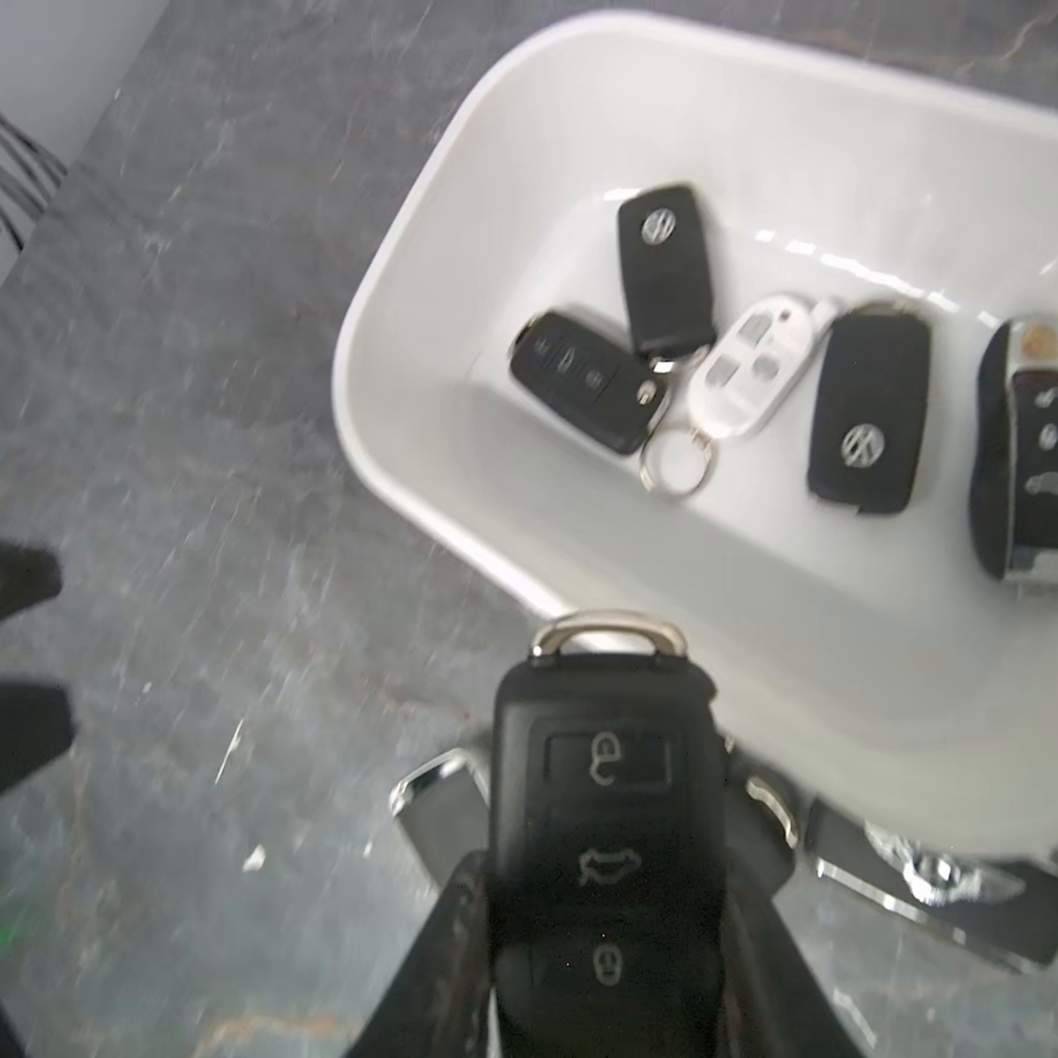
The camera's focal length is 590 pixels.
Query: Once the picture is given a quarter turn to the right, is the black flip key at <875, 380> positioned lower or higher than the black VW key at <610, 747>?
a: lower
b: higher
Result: a: lower
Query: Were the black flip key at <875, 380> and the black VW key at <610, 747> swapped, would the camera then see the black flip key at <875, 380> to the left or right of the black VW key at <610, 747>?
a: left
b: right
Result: a: left
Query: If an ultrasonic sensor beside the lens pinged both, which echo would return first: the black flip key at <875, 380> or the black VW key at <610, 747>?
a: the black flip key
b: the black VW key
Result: b: the black VW key
